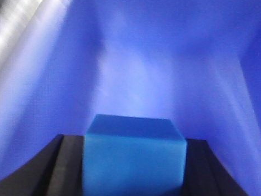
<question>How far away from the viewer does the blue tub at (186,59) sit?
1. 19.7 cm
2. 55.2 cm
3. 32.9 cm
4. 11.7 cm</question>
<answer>2. 55.2 cm</answer>
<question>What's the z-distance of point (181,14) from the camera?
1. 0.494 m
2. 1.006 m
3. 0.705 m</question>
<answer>1. 0.494 m</answer>
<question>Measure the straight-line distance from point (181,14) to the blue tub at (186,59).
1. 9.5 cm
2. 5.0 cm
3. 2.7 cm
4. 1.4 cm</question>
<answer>1. 9.5 cm</answer>
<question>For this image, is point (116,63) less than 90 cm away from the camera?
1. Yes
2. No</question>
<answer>1. Yes</answer>
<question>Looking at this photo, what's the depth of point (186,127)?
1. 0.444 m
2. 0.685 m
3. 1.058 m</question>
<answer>1. 0.444 m</answer>
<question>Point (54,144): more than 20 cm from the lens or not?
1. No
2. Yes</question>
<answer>1. No</answer>
